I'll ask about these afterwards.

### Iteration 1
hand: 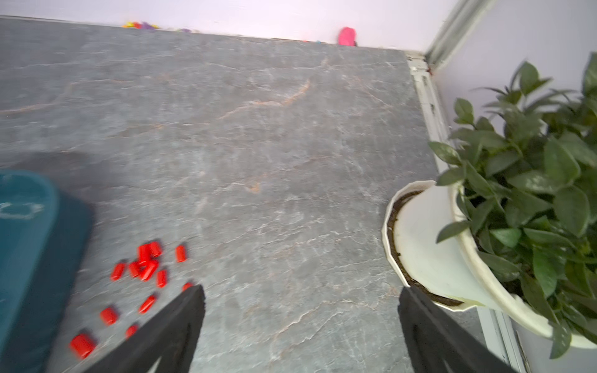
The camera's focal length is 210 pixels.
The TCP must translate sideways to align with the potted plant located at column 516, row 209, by six inches to the right.

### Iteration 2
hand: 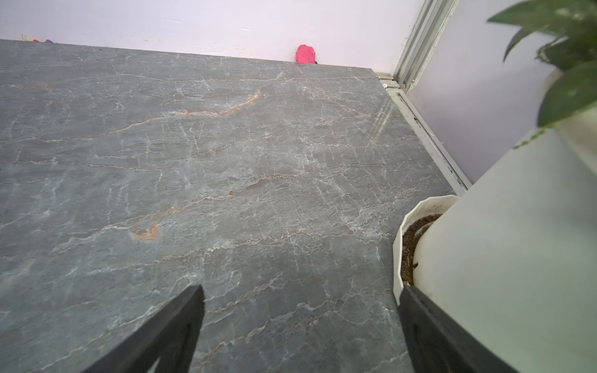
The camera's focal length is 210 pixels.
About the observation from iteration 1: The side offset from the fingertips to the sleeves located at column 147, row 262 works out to seven inches to the left.
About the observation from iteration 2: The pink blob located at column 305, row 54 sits sixteen inches from the gripper's fingertips.
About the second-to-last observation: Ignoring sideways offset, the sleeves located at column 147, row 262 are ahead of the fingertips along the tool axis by five inches.
